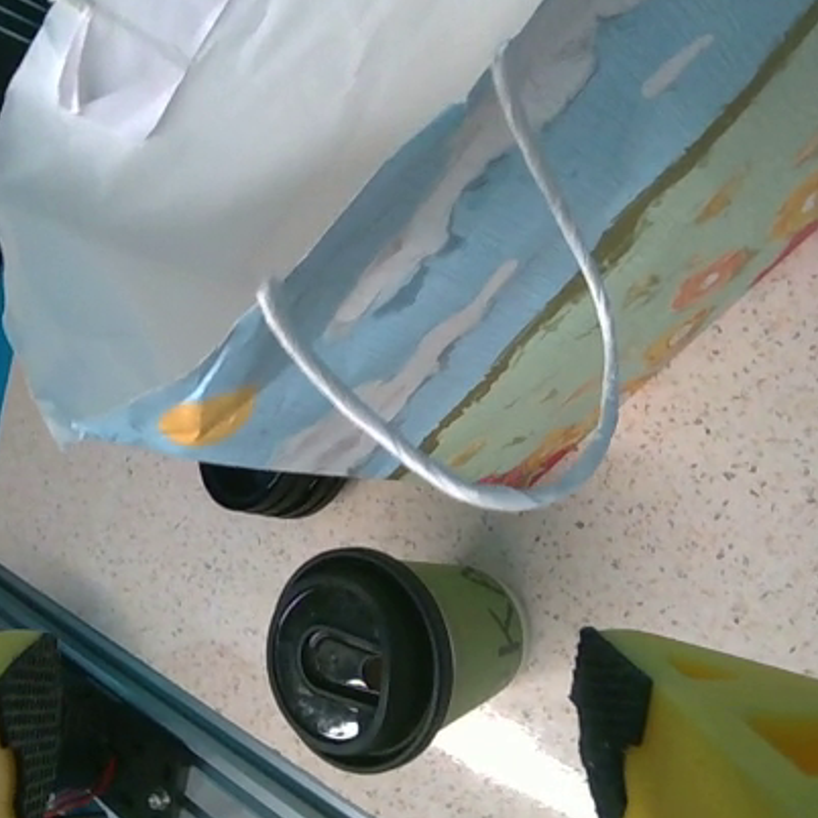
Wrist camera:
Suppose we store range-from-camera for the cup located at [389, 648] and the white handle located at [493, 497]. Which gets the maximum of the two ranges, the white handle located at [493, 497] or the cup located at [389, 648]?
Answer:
The cup.
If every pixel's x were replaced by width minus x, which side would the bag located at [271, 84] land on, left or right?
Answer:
Right.
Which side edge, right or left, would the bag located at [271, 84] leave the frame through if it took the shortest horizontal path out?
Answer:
Left.
